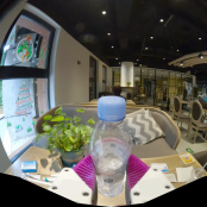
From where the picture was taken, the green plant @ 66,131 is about 44 cm away.
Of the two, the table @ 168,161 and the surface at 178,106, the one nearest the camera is the table @ 168,161.
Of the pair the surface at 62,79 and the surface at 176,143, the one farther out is the surface at 62,79.
